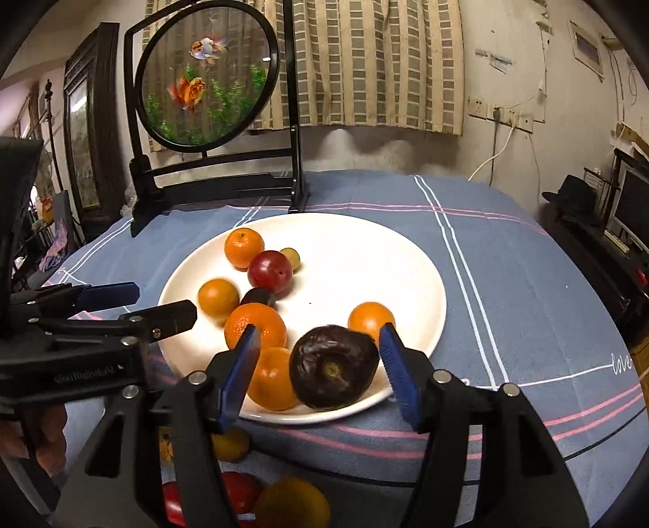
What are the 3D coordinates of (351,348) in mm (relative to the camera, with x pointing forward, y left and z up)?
(117, -15, -41)

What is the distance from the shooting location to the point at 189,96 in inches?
12.50

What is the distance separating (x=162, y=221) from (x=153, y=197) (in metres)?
0.08

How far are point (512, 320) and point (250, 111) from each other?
44.3 cm

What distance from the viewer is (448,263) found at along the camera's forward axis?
0.831 feet

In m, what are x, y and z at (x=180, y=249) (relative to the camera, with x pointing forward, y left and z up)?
(0.316, 0.201, 0.023)

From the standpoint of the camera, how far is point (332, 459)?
11.3 centimetres

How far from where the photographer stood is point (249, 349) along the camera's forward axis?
100 mm

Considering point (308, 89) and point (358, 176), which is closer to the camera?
point (358, 176)

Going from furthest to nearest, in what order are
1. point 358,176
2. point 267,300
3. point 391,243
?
point 358,176
point 391,243
point 267,300

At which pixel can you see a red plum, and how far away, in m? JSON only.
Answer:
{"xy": [269, 271], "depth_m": 0.216}

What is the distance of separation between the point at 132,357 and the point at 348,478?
126 mm

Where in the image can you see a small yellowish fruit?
(291,258)

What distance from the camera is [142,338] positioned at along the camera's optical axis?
0.09m

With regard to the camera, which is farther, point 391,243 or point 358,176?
point 358,176

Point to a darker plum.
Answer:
(257, 299)

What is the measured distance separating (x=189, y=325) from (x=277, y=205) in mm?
336

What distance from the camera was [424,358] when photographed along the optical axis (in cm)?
8.7

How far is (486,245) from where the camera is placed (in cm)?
27.1

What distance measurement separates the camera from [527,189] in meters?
0.81

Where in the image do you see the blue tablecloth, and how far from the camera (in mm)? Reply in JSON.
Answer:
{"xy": [507, 284], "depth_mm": 214}

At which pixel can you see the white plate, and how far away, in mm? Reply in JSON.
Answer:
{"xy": [405, 260], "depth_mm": 240}

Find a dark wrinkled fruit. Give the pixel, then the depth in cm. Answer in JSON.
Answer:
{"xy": [330, 368], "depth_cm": 11.7}
